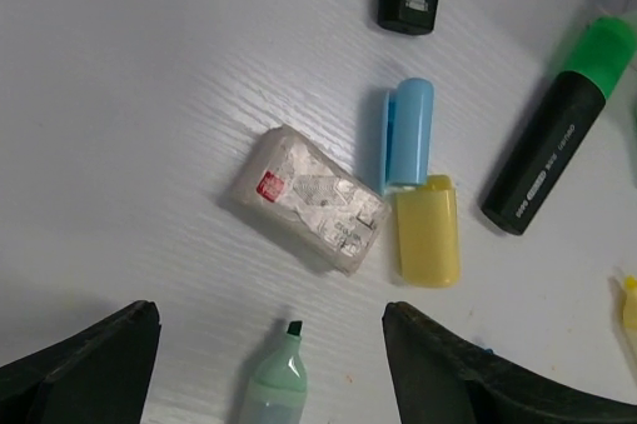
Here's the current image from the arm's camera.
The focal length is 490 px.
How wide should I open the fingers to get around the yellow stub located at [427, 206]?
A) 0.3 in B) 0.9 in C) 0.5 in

B)

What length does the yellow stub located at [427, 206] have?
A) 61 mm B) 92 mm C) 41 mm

C)

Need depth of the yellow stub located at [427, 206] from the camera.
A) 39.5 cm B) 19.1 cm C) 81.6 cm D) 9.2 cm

B)

